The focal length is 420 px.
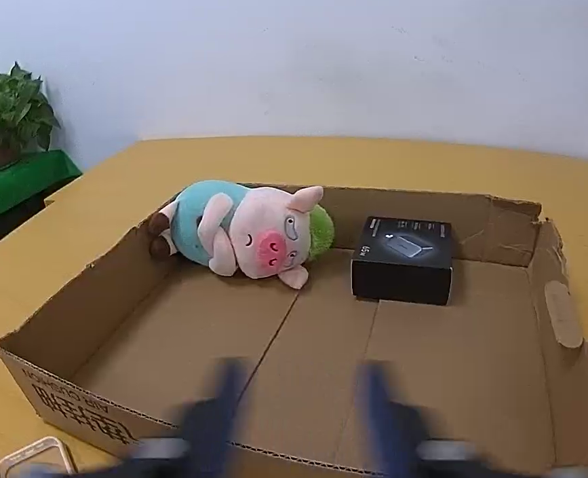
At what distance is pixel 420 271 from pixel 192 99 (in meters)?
0.866

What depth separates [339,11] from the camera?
2.736ft

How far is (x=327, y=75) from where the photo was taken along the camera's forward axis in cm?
92.1

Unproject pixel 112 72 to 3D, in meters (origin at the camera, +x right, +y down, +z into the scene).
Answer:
(-0.525, -0.487, 1.062)

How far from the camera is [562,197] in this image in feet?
2.058

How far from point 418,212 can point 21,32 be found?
1396mm

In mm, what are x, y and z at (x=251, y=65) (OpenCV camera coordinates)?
(-104, -424, 955)

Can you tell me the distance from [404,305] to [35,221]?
70.7cm

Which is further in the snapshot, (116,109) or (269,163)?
(116,109)

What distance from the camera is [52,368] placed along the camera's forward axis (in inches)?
13.03

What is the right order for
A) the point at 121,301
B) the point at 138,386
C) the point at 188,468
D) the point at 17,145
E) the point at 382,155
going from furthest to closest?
the point at 17,145 → the point at 382,155 → the point at 121,301 → the point at 138,386 → the point at 188,468

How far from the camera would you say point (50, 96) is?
1163 mm

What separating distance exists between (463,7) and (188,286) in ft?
2.594

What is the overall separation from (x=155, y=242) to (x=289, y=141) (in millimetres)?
577

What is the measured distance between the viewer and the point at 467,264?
460mm

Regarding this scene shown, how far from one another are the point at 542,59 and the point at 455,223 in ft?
1.985

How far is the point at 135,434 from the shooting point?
0.779 feet

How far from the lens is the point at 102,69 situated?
3.492 feet

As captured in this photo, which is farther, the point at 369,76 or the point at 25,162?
the point at 25,162

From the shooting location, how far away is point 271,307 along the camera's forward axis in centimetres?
42.9

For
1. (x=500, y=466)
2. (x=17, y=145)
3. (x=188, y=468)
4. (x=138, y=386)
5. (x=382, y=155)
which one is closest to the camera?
(x=188, y=468)

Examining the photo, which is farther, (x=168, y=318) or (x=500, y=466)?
(x=168, y=318)

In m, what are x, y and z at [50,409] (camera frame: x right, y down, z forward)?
(-0.204, 0.139, 0.283)
